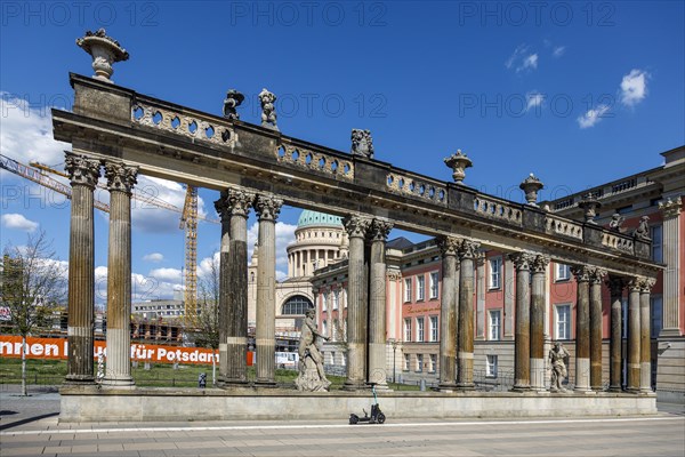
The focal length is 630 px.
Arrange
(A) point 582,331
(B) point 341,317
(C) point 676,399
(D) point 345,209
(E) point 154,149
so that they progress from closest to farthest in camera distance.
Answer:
(E) point 154,149 < (D) point 345,209 < (A) point 582,331 < (C) point 676,399 < (B) point 341,317

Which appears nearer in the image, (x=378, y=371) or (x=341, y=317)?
(x=378, y=371)

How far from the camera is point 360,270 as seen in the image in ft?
70.1

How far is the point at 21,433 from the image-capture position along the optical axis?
14.0 meters

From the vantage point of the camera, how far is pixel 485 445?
1620 cm

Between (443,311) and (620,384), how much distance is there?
39.8 feet

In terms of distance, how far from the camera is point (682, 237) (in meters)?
37.7

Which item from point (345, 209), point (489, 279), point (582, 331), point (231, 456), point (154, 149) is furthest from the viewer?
point (489, 279)

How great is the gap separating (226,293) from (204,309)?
84.4 ft

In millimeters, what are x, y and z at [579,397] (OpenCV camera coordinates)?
(10176, 7233, 27203)

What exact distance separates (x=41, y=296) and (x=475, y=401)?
20.7 meters

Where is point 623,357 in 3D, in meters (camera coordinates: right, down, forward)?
(15.26, 6.97, 34.34)

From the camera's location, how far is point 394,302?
63375 millimetres

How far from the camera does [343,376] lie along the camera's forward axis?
193 feet

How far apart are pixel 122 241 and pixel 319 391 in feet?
24.8

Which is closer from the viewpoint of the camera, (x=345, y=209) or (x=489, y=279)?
(x=345, y=209)

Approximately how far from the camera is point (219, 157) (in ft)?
60.2

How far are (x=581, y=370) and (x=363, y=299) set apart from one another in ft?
42.0

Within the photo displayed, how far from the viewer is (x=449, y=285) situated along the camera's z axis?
2367cm

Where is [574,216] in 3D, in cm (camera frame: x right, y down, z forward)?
(1649, -85, 4494)

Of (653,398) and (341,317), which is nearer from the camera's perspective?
(653,398)

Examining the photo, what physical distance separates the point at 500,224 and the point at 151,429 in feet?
51.3

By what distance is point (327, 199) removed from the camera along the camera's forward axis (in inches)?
819
